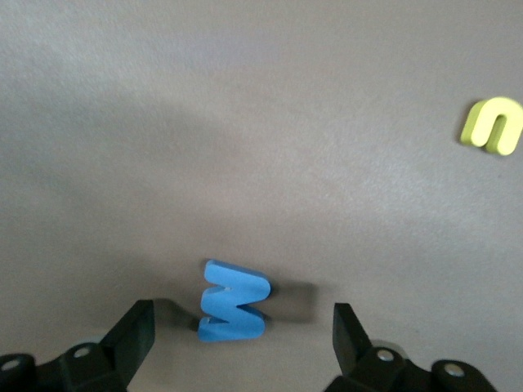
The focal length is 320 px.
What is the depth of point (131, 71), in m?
0.136
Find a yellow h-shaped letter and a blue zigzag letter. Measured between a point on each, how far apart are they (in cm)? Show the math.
Yellow h-shaped letter: at (494, 120), depth ≈ 15.1 cm
Blue zigzag letter: at (242, 286), depth ≈ 14.7 cm
Gap across the image ≈ 14.4 cm
Depth gap = 15.1 − 14.7 = 0.4 cm
Distance = √(gap across the image² + depth gap²) = √(14.4² + 0.4²) = 14.4 cm
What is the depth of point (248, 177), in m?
0.147
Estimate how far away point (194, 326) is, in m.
0.156
